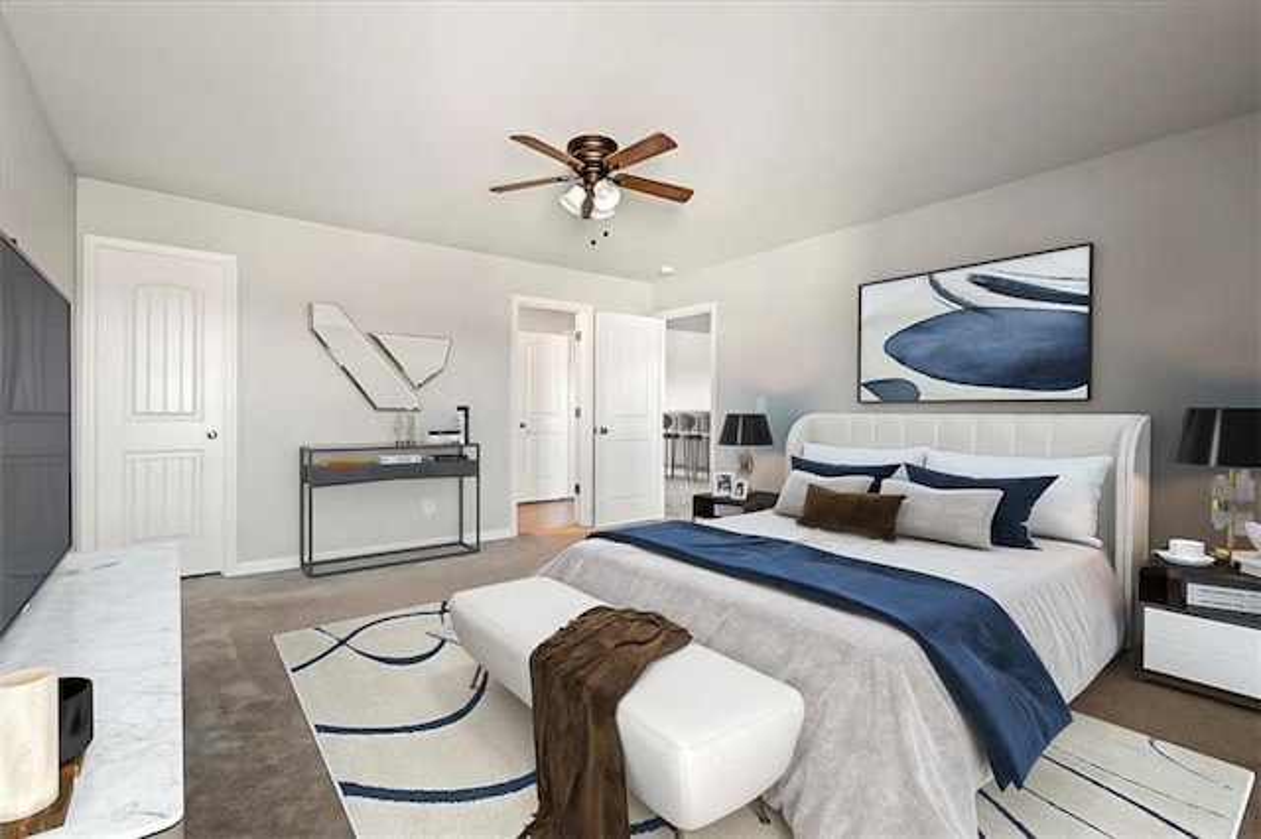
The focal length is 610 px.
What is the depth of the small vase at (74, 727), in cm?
100.0
